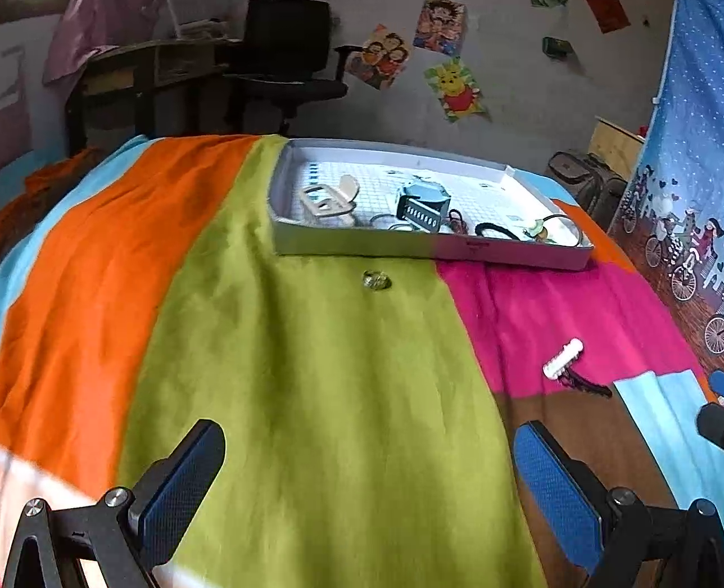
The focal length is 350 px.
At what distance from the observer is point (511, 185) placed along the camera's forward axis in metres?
0.501

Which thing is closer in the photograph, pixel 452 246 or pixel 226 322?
pixel 226 322

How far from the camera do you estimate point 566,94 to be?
69.17 inches

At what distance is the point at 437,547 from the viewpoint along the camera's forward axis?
0.454 feet

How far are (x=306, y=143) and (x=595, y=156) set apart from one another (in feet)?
4.698

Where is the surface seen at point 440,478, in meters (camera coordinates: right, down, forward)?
(0.044, 0.103, 0.171)

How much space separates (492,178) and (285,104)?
133.5 cm

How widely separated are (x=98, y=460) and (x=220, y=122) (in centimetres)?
218.6

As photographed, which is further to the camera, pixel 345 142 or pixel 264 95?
pixel 264 95

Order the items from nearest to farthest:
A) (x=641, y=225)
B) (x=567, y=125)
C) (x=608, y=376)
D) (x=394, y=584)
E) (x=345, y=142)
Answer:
(x=394, y=584), (x=608, y=376), (x=345, y=142), (x=641, y=225), (x=567, y=125)

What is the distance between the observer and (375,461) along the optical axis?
0.172m

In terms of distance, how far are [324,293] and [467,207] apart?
24.9 cm

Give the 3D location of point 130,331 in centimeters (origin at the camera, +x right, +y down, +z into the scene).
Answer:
(-14.3, 2.0, 17.8)

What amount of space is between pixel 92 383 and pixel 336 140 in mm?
434

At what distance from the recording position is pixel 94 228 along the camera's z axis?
25.5cm

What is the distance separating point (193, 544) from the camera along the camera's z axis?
110 millimetres

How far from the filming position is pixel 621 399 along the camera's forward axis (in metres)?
0.230

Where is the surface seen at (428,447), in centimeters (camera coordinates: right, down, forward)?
(3.9, 9.0, 18.6)

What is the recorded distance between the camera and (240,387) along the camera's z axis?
0.177m

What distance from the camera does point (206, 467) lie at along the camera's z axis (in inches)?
3.51

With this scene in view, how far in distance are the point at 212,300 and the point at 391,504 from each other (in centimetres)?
16.7

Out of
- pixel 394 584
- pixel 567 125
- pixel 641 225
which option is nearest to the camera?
pixel 394 584

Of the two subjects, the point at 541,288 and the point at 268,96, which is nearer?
the point at 541,288
